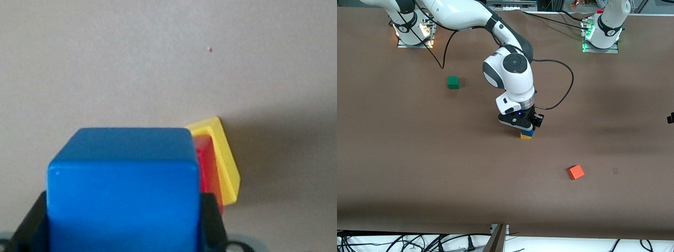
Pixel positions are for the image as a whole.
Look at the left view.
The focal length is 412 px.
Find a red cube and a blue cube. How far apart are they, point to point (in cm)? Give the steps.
Red cube: at (209, 168), depth ≈ 23.1 cm
Blue cube: at (123, 213), depth ≈ 13.7 cm
Offset in the image plane ≈ 4.1 cm
Depth offset = 23.1 - 13.7 = 9.4 cm
Distance = √(offset in the image plane² + depth offset²) = √(4.1² + 9.4²) = 10.3 cm
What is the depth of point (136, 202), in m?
0.137
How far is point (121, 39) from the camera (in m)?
0.318
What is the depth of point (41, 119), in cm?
33.4
